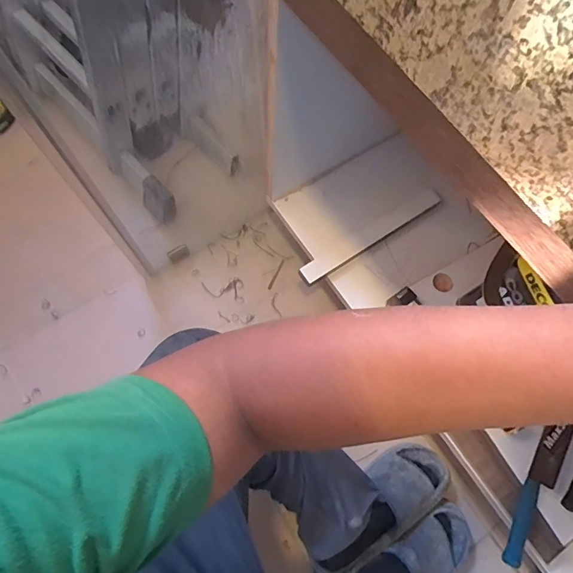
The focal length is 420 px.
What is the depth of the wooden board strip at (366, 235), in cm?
79.0
